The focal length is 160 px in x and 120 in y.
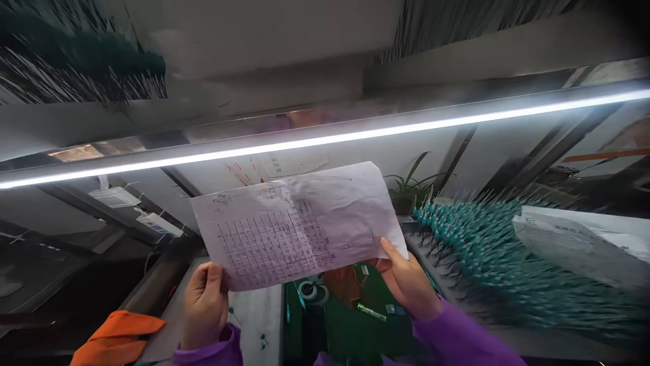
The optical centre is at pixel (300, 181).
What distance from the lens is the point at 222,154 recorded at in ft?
0.773

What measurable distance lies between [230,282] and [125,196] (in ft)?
1.856

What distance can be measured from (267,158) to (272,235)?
1.704 ft

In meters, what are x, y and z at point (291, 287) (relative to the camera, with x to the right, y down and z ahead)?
(-0.034, 0.508, 0.585)

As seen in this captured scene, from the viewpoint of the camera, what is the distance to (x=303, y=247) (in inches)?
10.21

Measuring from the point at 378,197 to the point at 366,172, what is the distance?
0.181 ft

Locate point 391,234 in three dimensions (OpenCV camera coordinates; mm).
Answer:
(147, 114, 263)

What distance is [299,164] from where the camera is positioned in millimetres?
752

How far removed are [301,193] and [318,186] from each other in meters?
0.029

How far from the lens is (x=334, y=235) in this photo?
26.0 centimetres

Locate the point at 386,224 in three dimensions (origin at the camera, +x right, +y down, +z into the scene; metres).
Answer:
(0.139, 0.093, 0.264)

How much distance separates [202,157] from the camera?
237 mm

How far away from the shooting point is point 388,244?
0.258m

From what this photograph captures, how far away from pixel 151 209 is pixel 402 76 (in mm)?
916

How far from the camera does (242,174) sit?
2.411 feet

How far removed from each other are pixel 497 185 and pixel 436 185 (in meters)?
0.224

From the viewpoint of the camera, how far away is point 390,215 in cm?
26.3

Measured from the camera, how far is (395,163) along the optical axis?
2.430 ft
